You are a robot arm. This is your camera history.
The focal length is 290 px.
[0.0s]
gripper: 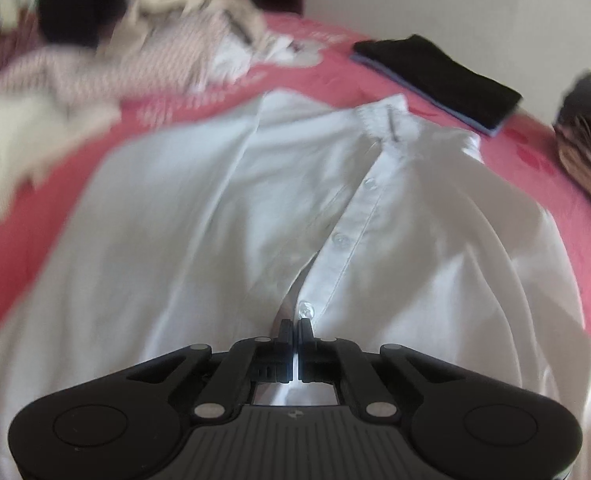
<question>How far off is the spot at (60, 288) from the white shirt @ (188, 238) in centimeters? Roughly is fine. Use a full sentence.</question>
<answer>The segment joining the white shirt @ (188, 238) and the spot at (60, 288) has a length of 12cm.</answer>
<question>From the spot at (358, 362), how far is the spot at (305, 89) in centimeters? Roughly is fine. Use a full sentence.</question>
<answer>The segment joining the spot at (358, 362) and the spot at (305, 89) has a length of 39cm.</answer>
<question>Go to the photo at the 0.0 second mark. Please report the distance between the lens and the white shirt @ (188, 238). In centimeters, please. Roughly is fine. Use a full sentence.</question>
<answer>The distance from the camera to the white shirt @ (188, 238) is 22cm.</answer>
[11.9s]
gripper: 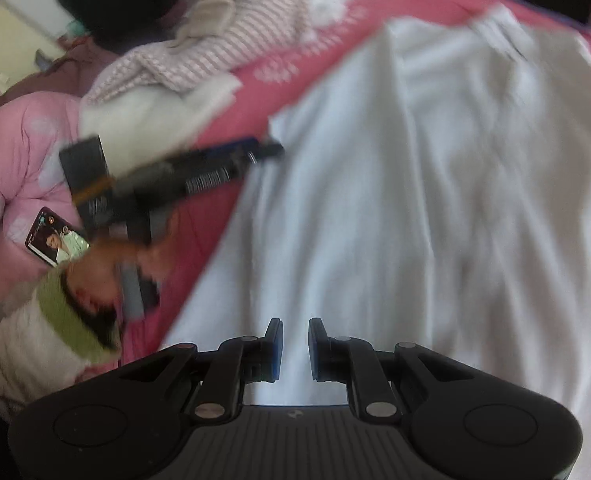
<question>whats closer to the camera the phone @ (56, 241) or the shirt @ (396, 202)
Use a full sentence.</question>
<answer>Looking at the phone @ (56, 241) and the shirt @ (396, 202), the camera sits closer to the shirt.</answer>
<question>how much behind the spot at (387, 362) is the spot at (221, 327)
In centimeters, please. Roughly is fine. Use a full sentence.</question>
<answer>Compared with the spot at (387, 362), the spot at (221, 327) is farther from the lens by 15cm.</answer>
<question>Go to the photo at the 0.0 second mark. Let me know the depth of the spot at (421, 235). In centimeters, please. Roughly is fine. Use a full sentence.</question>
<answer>The range from the camera to the spot at (421, 235) is 22cm.</answer>
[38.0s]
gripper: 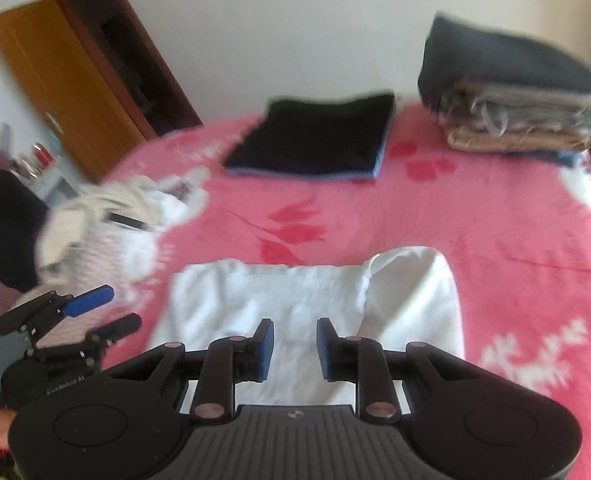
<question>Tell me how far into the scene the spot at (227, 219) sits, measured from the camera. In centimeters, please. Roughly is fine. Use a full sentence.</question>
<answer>In camera coordinates, the spot at (227, 219) has a depth of 46cm.</answer>
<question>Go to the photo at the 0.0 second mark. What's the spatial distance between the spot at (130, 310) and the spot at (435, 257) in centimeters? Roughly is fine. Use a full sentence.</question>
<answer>Between the spot at (130, 310) and the spot at (435, 257), the distance is 23cm.</answer>
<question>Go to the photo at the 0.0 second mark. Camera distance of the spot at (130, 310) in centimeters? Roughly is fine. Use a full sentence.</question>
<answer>The scene depth at the spot at (130, 310) is 18cm.</answer>
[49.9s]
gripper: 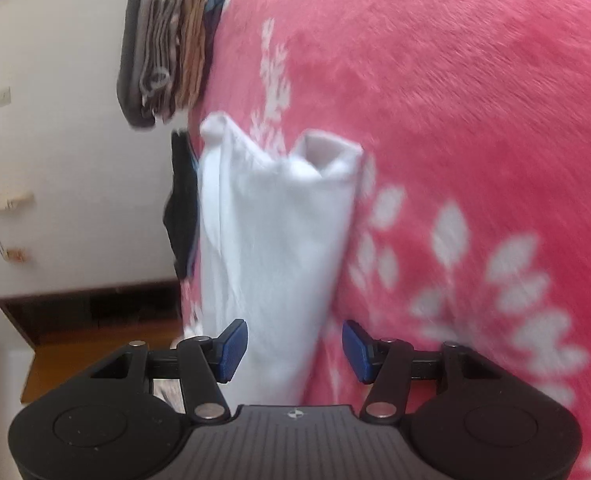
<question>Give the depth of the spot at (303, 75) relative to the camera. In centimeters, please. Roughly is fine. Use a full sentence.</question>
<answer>The estimated depth of the spot at (303, 75) from the camera is 16cm.</answer>
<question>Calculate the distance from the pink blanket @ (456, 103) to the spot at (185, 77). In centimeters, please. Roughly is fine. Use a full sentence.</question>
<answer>The segment joining the pink blanket @ (456, 103) and the spot at (185, 77) has a length of 44cm.</answer>
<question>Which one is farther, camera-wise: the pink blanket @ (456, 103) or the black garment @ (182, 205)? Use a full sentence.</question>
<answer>Comparing the pink blanket @ (456, 103) with the black garment @ (182, 205), the object at greater depth is the black garment.</answer>
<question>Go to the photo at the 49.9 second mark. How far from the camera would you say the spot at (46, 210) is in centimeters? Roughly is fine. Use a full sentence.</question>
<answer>The camera's distance to the spot at (46, 210) comes out to 120cm.</answer>
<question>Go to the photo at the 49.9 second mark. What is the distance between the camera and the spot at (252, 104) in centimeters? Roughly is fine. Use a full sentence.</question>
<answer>Looking through the camera, the spot at (252, 104) is about 23cm away.</answer>
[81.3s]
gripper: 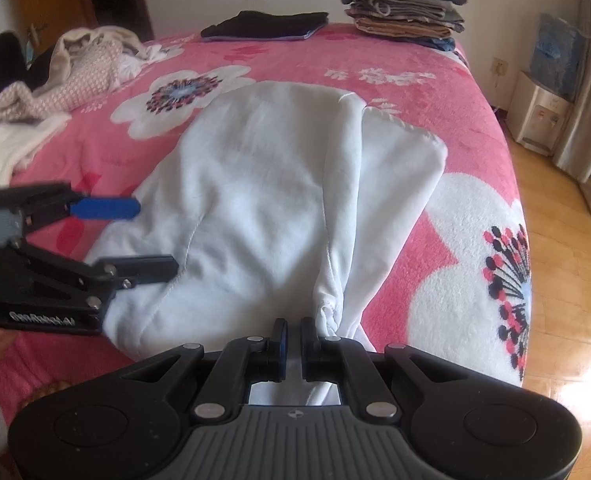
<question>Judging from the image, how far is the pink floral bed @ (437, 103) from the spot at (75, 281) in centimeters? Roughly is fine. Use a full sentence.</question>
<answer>As the crow flies, the pink floral bed @ (437, 103) to the spot at (75, 281) is 39cm.</answer>
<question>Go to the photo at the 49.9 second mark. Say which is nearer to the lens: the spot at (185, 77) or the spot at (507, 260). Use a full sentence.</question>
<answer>Of the spot at (185, 77) and the spot at (507, 260), nearest the camera position is the spot at (507, 260).</answer>
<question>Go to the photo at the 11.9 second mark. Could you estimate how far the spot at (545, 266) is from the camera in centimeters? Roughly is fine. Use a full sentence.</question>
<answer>The spot at (545, 266) sits 13cm from the camera.</answer>
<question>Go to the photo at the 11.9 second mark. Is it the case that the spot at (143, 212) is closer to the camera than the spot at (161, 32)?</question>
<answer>yes</answer>
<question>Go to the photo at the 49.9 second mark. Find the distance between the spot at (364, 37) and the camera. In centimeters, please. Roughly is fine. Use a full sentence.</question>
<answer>From where the picture was taken, the spot at (364, 37) is about 11cm away.</answer>
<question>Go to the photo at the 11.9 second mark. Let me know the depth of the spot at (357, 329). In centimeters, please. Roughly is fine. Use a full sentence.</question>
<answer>The spot at (357, 329) has a depth from the camera of 18cm.</answer>
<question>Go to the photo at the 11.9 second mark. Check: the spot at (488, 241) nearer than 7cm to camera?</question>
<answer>no</answer>
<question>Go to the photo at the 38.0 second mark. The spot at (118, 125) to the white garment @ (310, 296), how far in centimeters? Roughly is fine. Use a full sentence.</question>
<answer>The Euclidean distance from the spot at (118, 125) to the white garment @ (310, 296) measures 227cm.</answer>
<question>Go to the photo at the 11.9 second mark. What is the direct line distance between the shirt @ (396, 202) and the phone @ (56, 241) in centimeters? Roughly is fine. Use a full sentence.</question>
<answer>The shirt @ (396, 202) and the phone @ (56, 241) sit about 46cm from each other.</answer>
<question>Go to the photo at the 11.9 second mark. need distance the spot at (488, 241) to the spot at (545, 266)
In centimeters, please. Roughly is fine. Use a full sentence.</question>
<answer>Taking depth into account, the spot at (488, 241) and the spot at (545, 266) are 4cm apart.</answer>
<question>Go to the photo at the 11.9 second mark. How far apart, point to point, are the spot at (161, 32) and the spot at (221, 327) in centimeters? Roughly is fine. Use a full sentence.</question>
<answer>The real-world distance between the spot at (161, 32) and the spot at (221, 327) is approximately 87cm.</answer>
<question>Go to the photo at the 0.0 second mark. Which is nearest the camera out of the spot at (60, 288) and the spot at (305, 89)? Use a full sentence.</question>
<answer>The spot at (60, 288) and the spot at (305, 89) differ in depth, and the closer of them is the spot at (60, 288).</answer>
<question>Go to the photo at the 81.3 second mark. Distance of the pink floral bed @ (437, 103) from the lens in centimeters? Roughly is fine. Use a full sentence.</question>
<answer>The pink floral bed @ (437, 103) lies at roughly 31cm from the camera.</answer>
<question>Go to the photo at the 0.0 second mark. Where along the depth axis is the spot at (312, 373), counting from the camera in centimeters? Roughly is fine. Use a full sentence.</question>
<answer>The spot at (312, 373) has a depth from the camera of 8cm.</answer>
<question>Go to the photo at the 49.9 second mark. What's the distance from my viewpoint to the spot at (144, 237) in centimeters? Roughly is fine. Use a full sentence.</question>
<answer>In camera coordinates, the spot at (144, 237) has a depth of 165cm.</answer>
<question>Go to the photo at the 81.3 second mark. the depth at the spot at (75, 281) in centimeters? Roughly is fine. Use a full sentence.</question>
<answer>From the lens, the spot at (75, 281) is about 11cm away.</answer>
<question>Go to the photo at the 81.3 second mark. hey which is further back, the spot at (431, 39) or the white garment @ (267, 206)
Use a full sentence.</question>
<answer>From the camera's viewpoint, the farther of the spot at (431, 39) and the white garment @ (267, 206) is the spot at (431, 39).</answer>
